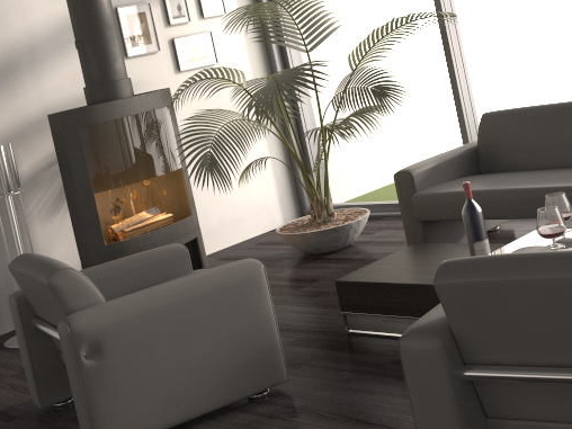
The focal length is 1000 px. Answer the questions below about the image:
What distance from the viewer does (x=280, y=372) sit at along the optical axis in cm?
408

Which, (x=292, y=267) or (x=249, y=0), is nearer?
(x=292, y=267)

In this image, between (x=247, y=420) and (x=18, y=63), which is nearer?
(x=247, y=420)

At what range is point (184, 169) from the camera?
20.6 ft

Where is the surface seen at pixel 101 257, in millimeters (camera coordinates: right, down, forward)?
(-1071, 245, 5863)

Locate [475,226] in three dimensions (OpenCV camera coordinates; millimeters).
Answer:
(800, 49, 4257)

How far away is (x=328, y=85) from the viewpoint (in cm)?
806

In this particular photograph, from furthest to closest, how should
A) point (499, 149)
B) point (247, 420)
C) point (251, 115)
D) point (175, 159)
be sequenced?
point (251, 115) > point (175, 159) > point (499, 149) > point (247, 420)

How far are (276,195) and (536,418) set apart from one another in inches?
198

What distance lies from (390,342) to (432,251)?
58 cm

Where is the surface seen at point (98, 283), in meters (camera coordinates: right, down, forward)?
(-0.84, 0.30, 4.52)

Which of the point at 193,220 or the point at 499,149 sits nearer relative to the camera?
the point at 499,149

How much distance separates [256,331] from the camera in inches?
158

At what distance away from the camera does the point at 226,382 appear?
3962 mm

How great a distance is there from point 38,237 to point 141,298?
8.77 ft

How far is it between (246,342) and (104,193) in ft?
8.25

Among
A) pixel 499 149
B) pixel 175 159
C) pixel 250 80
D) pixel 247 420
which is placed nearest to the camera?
pixel 247 420

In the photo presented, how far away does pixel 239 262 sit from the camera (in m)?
4.03

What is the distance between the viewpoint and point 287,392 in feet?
13.4

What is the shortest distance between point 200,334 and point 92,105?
2.34m

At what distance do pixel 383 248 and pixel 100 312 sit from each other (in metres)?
2.80

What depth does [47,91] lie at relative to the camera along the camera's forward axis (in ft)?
20.7

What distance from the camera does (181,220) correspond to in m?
6.17
